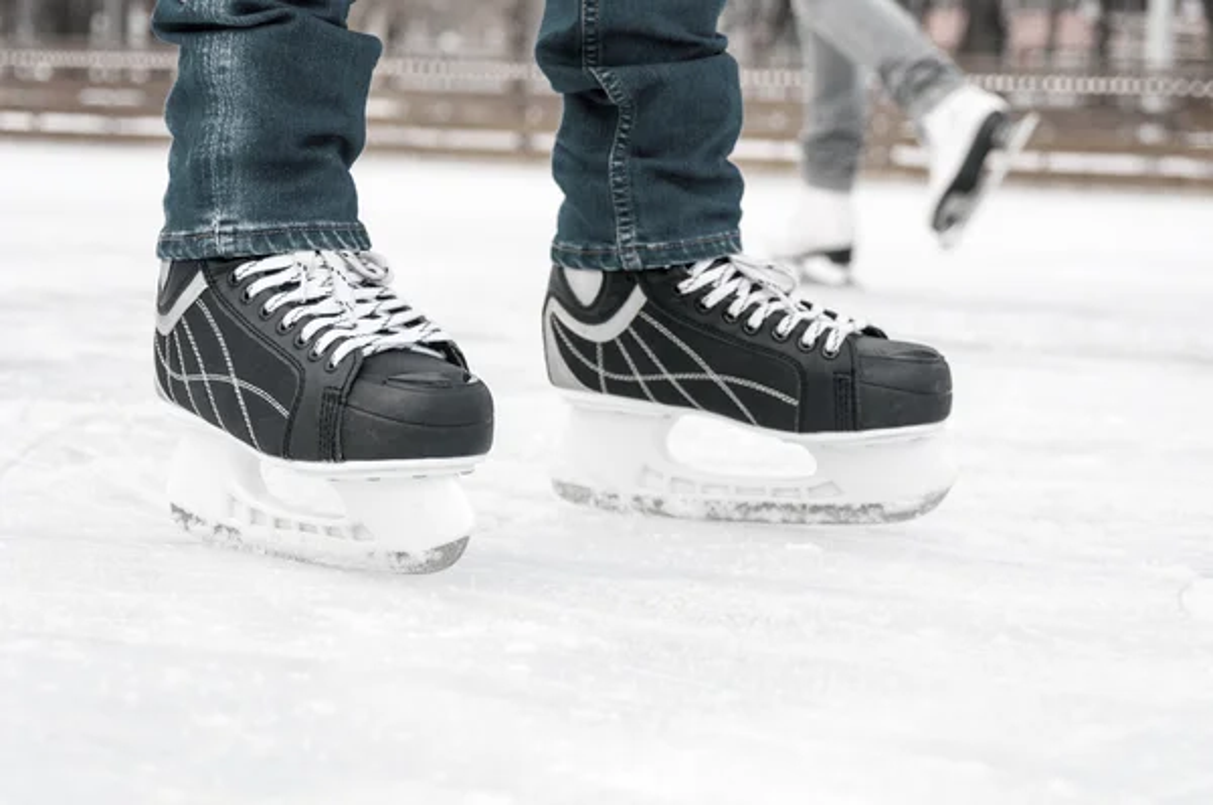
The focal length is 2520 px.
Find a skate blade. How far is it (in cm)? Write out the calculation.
Position in the image: (694, 492)
Edges: (565, 460), (949, 484)
Span in the image = sqrt((949 - 565)^2 + (484 - 460)^2) = 385 px
Actual span: about 29.7 cm
Depth = focal length * actual span / span in the image = 2520 * 29.7 / 385 = 194.4 cm
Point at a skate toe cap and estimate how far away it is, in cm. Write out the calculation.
Position in the image: (417, 411)
Edges: (344, 413), (492, 409)
Span in the image = sqrt((492 - 344)^2 + (413 - 409)^2) = 148 px
Actual span: about 9.9 cm
Depth = focal length * actual span / span in the image = 2520 * 9.9 / 148 = 168.6 cm
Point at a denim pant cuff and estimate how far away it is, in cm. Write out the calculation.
Position in the image: (261, 241)
Edges: (158, 247), (368, 235)
Span in the image = sqrt((368 - 158)^2 + (247 - 235)^2) = 210 px
Actual span: about 15.0 cm
Depth = focal length * actual span / span in the image = 2520 * 15.0 / 210 = 180.0 cm
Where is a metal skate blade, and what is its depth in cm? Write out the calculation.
Position in the image: (322, 555)
Edges: (172, 518), (453, 565)
Span in the image = sqrt((453 - 172)^2 + (565 - 518)^2) = 285 px
Actual span: about 19.6 cm
Depth = focal length * actual span / span in the image = 2520 * 19.6 / 285 = 173.3 cm
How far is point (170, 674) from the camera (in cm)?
150.4
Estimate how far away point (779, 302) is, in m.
1.926
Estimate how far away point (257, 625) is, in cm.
160.1
